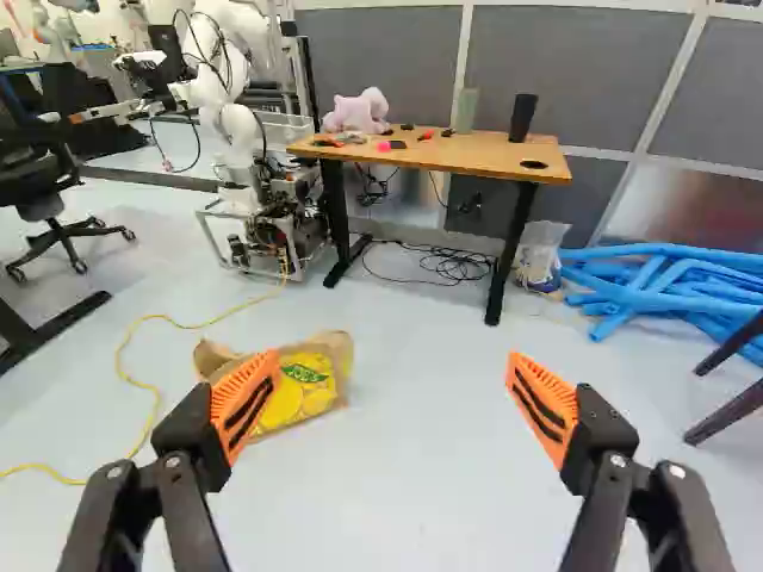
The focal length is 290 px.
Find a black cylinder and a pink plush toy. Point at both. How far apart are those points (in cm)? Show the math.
Black cylinder: pixel (526, 101), depth ≈ 110.0 cm
Pink plush toy: pixel (364, 112), depth ≈ 119.7 cm
Offset across the image ≈ 64.2 cm
Depth offset = 119.7 - 110.0 = 9.7 cm
Distance = √(offset across the image² + depth offset²) = √(64.2² + 9.7²) = 64.9 cm
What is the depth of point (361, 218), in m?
1.859
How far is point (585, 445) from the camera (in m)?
0.111
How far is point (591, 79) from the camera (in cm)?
111.0
